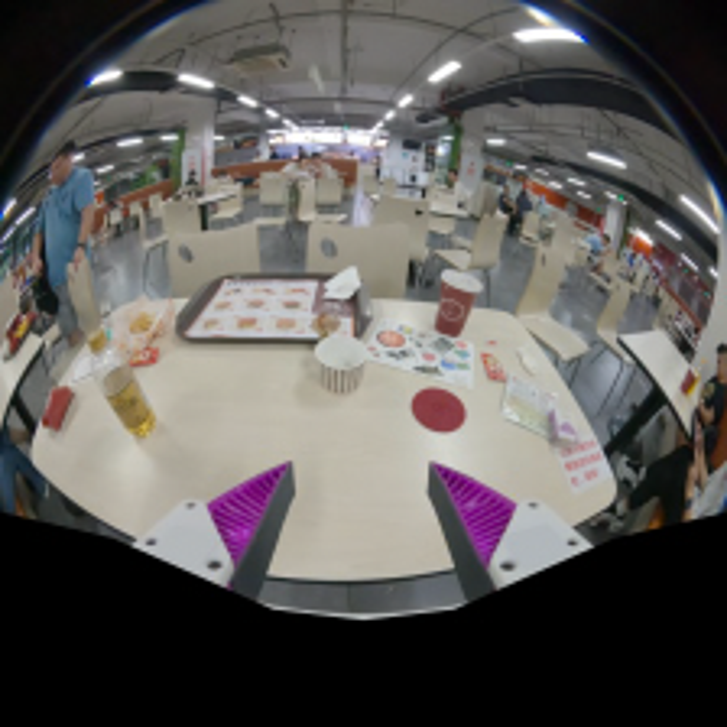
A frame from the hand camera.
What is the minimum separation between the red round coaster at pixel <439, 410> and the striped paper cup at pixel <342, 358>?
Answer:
8 centimetres
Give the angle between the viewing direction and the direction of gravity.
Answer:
48 degrees
